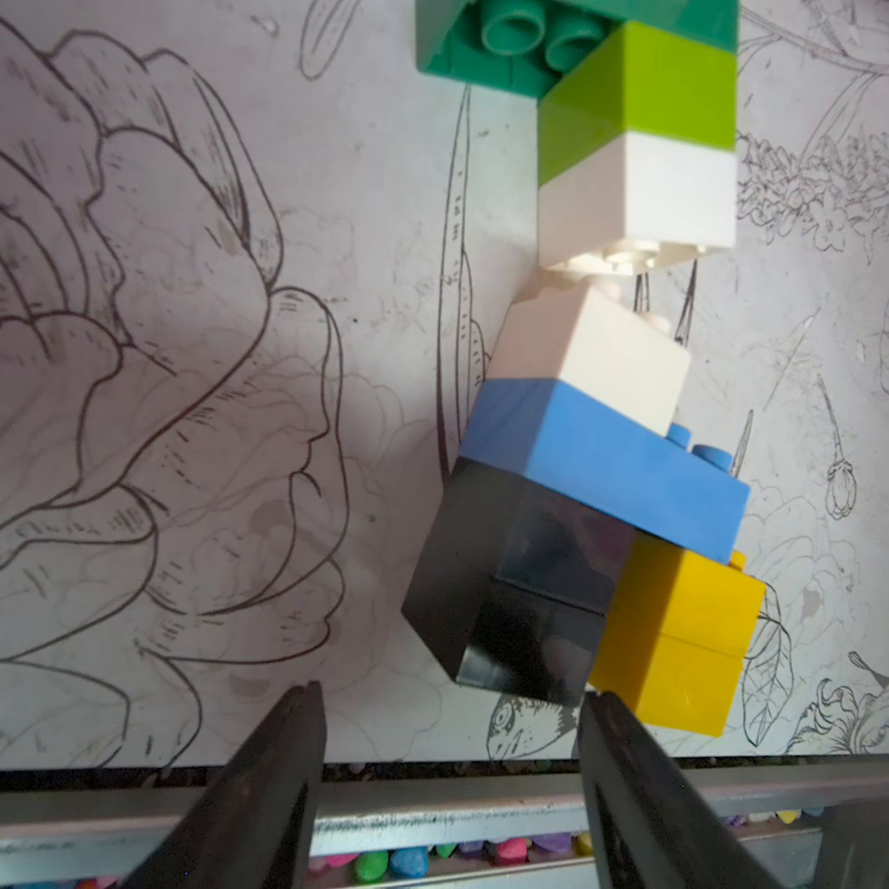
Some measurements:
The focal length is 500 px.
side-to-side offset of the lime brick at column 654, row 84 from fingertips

right 40 mm

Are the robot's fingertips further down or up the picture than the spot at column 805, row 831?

up

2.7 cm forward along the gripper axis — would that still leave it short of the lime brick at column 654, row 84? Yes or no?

yes

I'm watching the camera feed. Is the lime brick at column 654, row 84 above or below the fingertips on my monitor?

above

